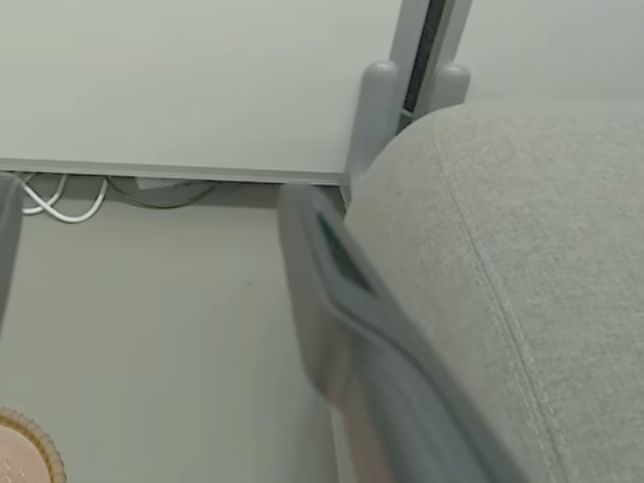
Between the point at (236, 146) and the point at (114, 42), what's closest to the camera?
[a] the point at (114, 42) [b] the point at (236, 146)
[a] the point at (114, 42)
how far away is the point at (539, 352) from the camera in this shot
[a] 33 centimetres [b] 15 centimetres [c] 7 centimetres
[a] 33 centimetres
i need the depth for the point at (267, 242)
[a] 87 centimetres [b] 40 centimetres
[a] 87 centimetres
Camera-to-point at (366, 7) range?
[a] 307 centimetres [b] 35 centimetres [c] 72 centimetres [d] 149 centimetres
[c] 72 centimetres
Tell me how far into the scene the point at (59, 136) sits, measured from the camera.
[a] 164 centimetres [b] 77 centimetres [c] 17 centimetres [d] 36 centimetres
[b] 77 centimetres
